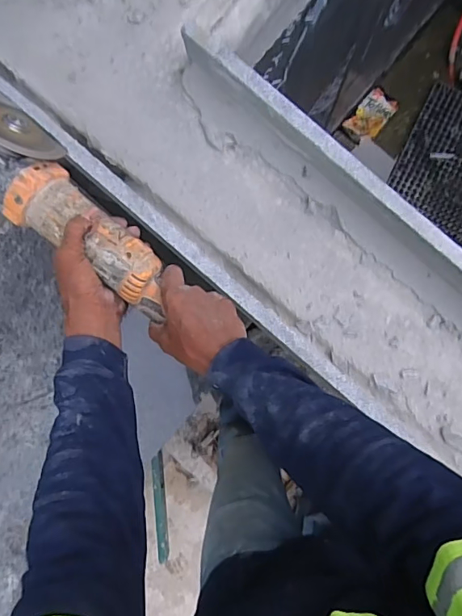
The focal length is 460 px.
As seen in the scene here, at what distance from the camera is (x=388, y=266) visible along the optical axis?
1.859 feet

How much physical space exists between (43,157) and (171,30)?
0.789 feet

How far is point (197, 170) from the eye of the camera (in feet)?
1.92

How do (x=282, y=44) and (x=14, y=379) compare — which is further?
(x=14, y=379)

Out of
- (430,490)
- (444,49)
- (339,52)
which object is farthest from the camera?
(444,49)

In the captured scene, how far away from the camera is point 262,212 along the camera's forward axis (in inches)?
22.75

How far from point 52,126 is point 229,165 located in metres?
0.21

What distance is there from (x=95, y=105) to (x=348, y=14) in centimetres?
57.4

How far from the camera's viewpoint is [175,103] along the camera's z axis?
586 millimetres

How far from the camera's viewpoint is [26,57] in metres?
0.59

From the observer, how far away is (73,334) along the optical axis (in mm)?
479

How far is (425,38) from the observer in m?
1.55

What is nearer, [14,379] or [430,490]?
[430,490]

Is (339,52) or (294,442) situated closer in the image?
(294,442)

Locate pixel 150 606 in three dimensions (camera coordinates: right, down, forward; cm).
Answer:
(-28.6, 106.2, 158.5)

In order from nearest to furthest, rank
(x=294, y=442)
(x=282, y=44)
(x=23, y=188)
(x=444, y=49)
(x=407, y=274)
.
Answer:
1. (x=294, y=442)
2. (x=23, y=188)
3. (x=407, y=274)
4. (x=282, y=44)
5. (x=444, y=49)

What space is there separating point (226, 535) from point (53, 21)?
70.3 cm

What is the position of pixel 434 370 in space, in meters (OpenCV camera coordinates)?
(0.253, 0.078, 0.560)

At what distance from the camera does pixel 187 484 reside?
1.64 meters

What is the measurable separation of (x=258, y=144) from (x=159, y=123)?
0.13 meters

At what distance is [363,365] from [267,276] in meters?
0.16

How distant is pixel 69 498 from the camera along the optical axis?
373mm

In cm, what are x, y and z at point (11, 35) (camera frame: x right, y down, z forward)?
(-27.7, -34.3, 59.7)
